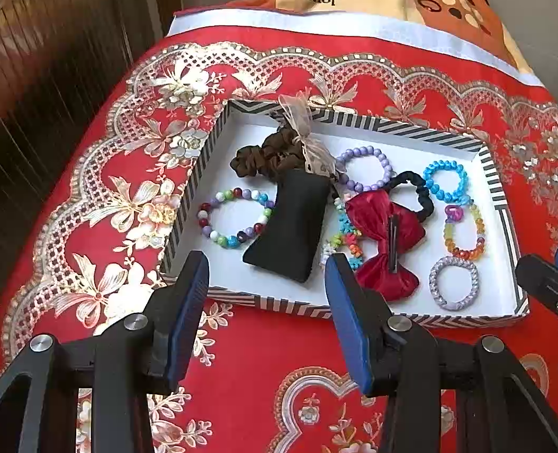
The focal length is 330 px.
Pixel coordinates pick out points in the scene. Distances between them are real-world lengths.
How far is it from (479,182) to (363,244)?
18.6 cm

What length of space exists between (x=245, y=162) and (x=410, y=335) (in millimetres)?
273

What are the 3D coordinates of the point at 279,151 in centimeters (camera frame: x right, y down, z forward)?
(0.1, -8.0, 34.2)

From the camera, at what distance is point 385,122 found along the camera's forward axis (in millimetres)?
354

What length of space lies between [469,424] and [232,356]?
0.708 feet

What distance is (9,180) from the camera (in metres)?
0.357

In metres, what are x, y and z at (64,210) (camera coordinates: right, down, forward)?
(-0.240, -0.011, 0.311)

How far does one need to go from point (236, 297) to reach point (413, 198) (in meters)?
0.216

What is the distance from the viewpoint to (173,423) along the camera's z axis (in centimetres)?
21.6

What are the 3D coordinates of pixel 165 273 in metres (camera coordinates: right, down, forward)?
(-0.091, 0.039, 0.252)

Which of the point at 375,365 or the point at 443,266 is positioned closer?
the point at 375,365

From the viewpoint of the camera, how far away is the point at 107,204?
320 mm

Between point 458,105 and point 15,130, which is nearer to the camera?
point 15,130

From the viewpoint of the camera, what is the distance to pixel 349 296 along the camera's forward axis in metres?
0.096

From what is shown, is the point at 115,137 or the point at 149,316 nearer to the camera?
the point at 149,316

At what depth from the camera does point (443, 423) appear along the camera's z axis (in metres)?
0.217

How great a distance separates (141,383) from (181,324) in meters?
0.021

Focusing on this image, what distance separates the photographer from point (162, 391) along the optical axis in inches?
2.73

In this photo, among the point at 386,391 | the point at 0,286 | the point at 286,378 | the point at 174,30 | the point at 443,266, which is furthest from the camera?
the point at 174,30

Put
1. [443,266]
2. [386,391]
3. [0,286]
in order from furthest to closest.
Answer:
[0,286] > [443,266] > [386,391]

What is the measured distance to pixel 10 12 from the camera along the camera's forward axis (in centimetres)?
25.8

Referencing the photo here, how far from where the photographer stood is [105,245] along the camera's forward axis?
29.4 centimetres

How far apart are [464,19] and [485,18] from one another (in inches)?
4.11
